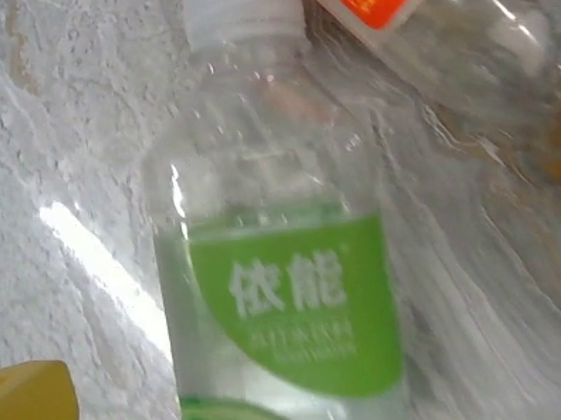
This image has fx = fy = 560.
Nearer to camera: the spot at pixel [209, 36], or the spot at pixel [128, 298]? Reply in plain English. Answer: Comparing the spot at pixel [209, 36] with the spot at pixel [128, 298], the nearer to the camera is the spot at pixel [209, 36].
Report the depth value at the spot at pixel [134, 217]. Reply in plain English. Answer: Along the camera's viewing axis, the spot at pixel [134, 217] is 7.4 inches out.
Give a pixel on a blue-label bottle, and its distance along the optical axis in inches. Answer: I don't see any blue-label bottle in this image.
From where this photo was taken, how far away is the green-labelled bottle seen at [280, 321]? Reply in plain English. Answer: From the viewpoint of this photo, the green-labelled bottle seen at [280, 321] is 5.0 inches away.
